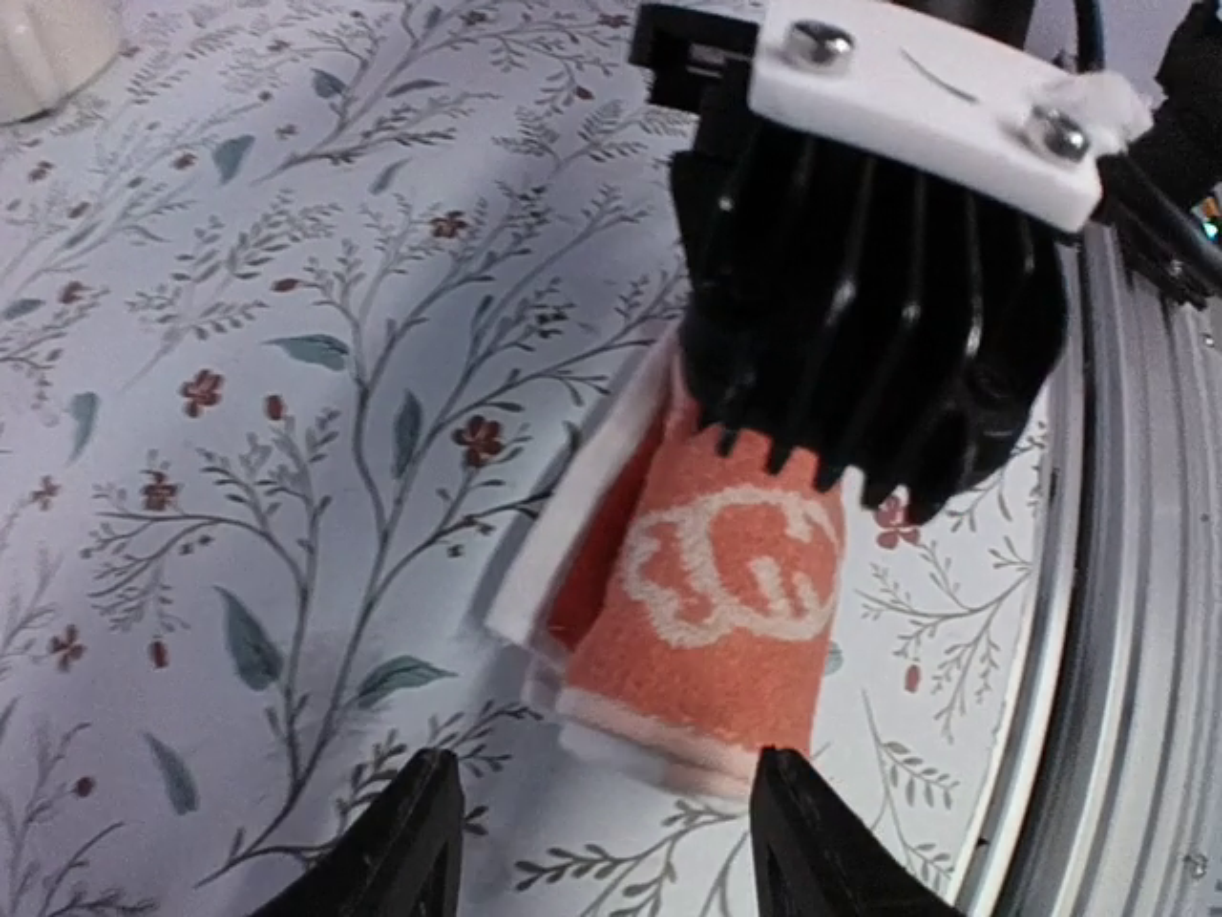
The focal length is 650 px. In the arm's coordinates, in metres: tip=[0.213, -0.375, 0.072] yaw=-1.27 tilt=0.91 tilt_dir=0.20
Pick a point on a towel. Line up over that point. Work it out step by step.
Towel: pixel (673, 581)
Spot straight below the gripper: (592, 772)
Error right in the picture ≈ 0.015 m
Error up in the picture ≈ 0.037 m
Picture right, in the arm's axes = (cos(yaw), sin(yaw)) = (cos(-1.27), sin(-1.27)) = (0.296, -0.955)
Picture up, in the arm's axes = (-sin(yaw), cos(yaw)) = (0.955, 0.296)
Move = error right × picture right + error up × picture up = 0.015 × (0.296, -0.955) + 0.037 × (0.955, 0.296) = (0.040, -0.003) m
Target = tip + move = (0.213, -0.375) + (0.040, -0.003) = (0.253, -0.378) m
Length of the move = √(0.040² + (-0.003)²) = 0.040 m
Already lined up (within 0.02 m)? 0.040 ≥ 0.02, so no
